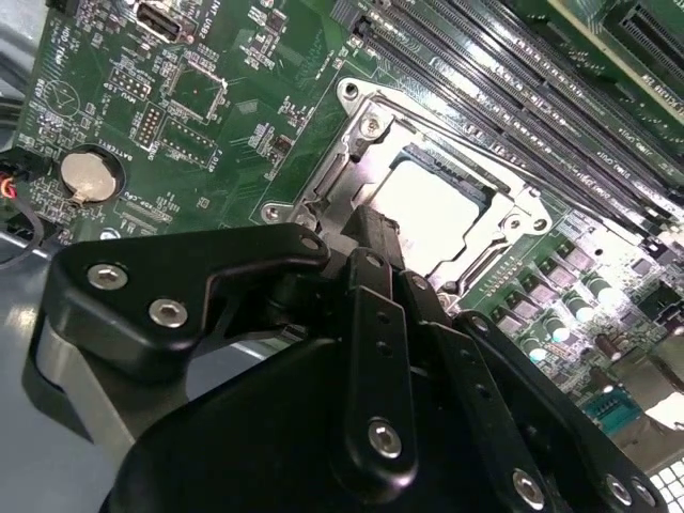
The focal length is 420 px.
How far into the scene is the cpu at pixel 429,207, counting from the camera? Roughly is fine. approximately 16 cm
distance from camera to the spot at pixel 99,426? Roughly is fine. approximately 7 cm
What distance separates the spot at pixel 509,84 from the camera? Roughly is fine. approximately 15 cm
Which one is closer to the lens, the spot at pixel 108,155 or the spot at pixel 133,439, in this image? the spot at pixel 133,439
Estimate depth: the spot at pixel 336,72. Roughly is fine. approximately 15 cm
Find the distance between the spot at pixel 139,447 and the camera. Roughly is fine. approximately 6 cm
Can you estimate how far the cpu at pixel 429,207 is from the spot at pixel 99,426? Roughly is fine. approximately 13 cm
